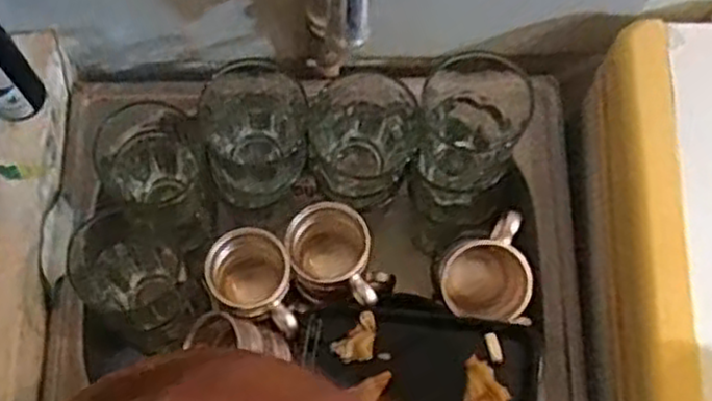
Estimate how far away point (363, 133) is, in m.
0.666
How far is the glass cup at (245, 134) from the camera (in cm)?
71.4
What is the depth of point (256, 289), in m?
0.702
